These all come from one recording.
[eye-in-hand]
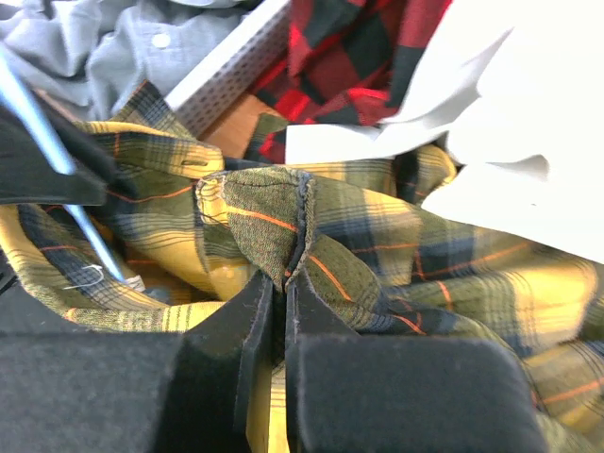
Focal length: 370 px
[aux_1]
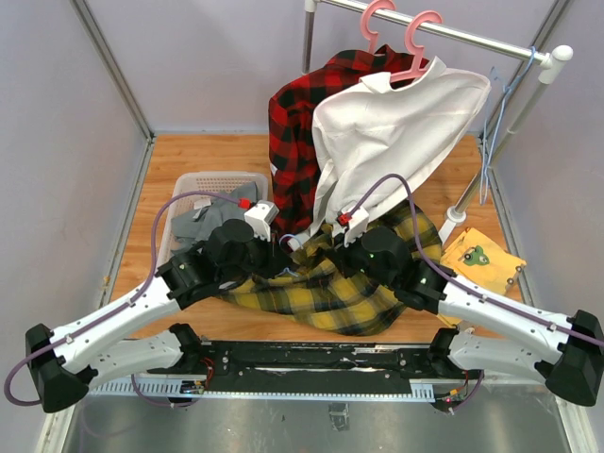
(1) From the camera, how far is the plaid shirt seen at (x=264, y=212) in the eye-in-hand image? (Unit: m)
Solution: 0.126
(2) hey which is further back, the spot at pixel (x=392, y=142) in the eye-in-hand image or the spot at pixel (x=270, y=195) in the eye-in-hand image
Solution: spot at pixel (x=392, y=142) in the eye-in-hand image
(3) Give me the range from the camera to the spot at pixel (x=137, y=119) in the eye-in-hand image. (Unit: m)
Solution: 0.254
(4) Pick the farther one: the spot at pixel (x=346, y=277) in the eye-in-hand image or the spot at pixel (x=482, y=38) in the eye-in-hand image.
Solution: spot at pixel (x=482, y=38) in the eye-in-hand image
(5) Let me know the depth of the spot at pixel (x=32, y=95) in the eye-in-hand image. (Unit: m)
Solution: 0.133
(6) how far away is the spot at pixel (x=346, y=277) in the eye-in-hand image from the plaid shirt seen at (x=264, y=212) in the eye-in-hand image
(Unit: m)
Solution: 0.062
